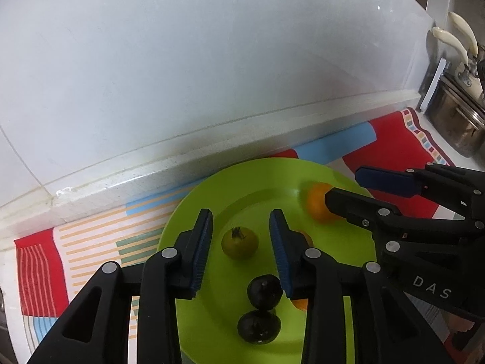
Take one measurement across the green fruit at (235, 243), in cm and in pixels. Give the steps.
Actual span ≈ 2.8 cm
Endpoints: (221, 243), (258, 243)
Span in pixels = 258 − 221 = 37 px
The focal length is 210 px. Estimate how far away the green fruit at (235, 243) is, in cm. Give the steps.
Depth = focal length × actual span / span in pixels = 210 × 2.8 / 37 = 15.9 cm
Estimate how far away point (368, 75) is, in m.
0.228
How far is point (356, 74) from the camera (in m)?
0.217
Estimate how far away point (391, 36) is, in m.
0.187
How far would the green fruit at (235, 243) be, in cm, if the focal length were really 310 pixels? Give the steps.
Depth = focal length × actual span / span in pixels = 310 × 2.8 / 37 = 23.5 cm
